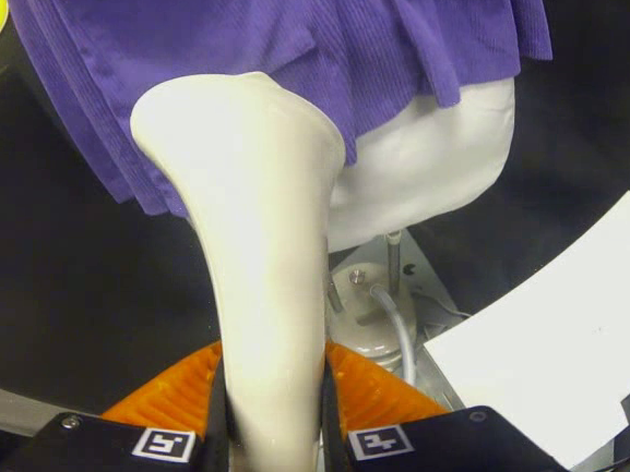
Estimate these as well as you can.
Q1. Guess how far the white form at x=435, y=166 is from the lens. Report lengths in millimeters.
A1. approx. 320 millimeters

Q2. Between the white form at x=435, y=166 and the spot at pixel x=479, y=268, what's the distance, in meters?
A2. approx. 0.976 meters

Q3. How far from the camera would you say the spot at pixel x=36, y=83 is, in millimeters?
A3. approx. 253 millimeters

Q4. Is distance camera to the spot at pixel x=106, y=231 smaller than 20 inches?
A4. yes

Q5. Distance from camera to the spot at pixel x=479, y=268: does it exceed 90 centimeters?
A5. yes

